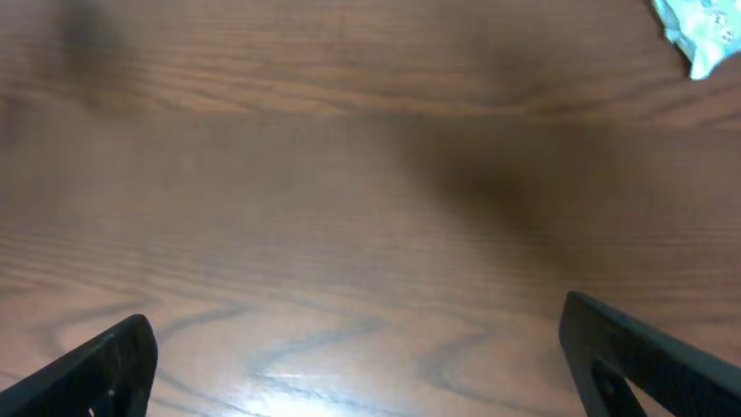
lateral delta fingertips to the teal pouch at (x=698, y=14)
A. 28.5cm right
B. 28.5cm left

A.

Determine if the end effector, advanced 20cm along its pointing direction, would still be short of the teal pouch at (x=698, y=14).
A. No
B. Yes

B.

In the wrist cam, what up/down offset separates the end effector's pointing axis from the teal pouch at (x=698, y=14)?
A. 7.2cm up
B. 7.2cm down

A.

